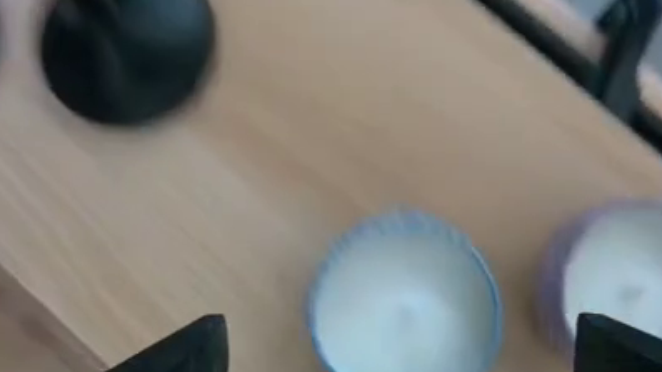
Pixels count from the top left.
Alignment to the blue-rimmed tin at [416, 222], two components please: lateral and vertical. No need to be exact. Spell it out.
six millimetres to the right, then four millimetres up
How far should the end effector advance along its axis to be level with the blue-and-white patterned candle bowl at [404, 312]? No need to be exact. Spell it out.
sixty-two millimetres
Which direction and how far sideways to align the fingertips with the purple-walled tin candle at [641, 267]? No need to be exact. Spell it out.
seventy-nine millimetres to the right
